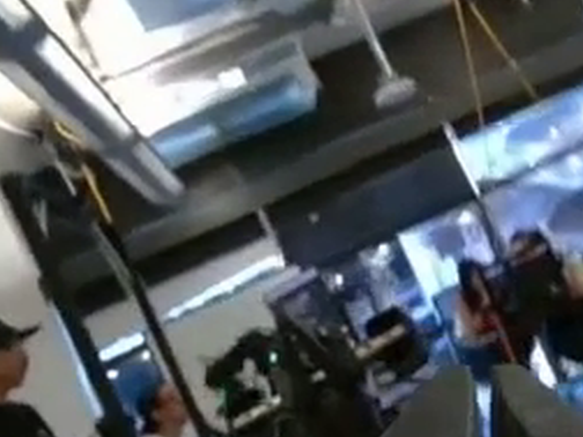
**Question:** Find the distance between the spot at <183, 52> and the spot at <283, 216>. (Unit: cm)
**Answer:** around 122.1 cm

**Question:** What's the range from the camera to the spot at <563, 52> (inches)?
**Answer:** around 178.8 in

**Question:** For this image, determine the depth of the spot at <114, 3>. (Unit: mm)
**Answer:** around 3502 mm

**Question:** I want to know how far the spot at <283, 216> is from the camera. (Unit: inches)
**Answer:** around 179.5 in

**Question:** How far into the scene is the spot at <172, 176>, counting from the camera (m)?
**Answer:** around 4.596 m

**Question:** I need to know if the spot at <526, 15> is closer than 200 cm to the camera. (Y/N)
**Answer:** N

